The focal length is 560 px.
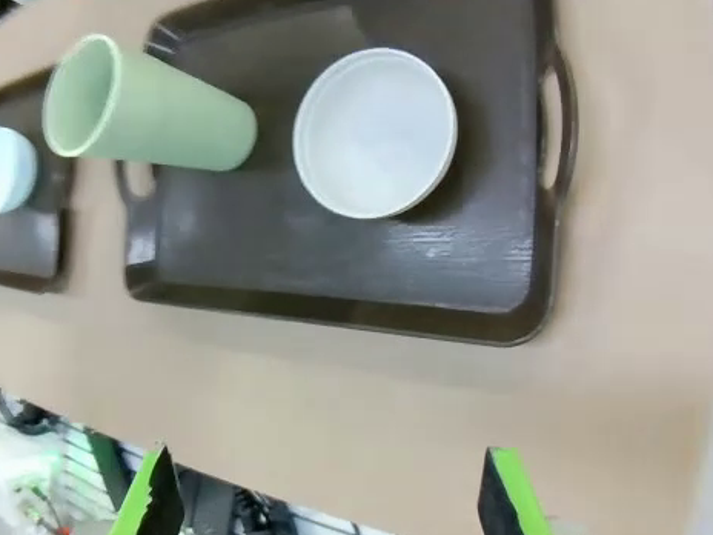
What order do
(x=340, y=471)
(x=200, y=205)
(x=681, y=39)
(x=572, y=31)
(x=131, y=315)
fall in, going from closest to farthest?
1. (x=681, y=39)
2. (x=572, y=31)
3. (x=340, y=471)
4. (x=200, y=205)
5. (x=131, y=315)

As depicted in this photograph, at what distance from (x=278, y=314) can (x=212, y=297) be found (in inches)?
3.07

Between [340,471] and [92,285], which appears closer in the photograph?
[340,471]

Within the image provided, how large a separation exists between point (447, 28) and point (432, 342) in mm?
232

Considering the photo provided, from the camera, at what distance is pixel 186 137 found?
39.5 cm

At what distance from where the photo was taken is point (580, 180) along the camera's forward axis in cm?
34.8

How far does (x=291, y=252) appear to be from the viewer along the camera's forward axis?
0.45m

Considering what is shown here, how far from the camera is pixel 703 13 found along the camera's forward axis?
0.993 ft

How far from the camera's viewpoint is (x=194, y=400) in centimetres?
49.9

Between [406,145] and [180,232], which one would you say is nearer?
[406,145]

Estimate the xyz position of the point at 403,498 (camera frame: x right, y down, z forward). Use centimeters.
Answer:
(3.8, 17.6, 40.1)

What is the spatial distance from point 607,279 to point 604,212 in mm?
43

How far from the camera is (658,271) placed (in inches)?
12.73

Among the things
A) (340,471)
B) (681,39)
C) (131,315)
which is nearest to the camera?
(681,39)

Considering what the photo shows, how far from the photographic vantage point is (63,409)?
605mm

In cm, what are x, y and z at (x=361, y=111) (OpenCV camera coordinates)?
(0.5, -11.5, 40.2)

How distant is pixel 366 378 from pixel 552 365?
0.460ft

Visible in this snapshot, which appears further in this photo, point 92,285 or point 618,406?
point 92,285

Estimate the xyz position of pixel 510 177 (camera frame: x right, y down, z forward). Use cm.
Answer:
(10.5, -6.2, 36.6)

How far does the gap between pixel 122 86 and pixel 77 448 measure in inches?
28.19

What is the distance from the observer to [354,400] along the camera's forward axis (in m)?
0.42

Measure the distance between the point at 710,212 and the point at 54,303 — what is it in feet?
2.21

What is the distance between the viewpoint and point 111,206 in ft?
1.84
